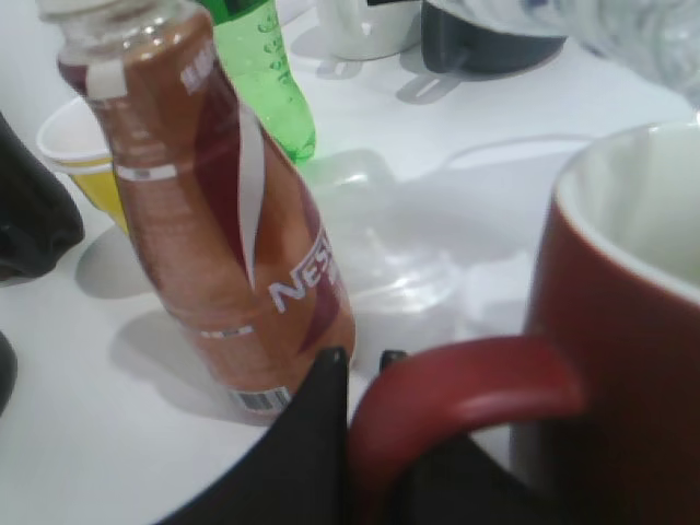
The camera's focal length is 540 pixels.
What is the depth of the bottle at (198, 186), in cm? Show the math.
True size ≈ 4.6 cm
Edges: (127, 222), (277, 147)
Apparent size = √((277 - 127)² + (222 - 147)²) = 168 px
Depth = focal length · true size / apparent size = 540 · 4.6 / 168 = 14.8 cm
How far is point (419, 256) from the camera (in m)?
0.241
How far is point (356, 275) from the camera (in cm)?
24.1
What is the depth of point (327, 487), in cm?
6.8
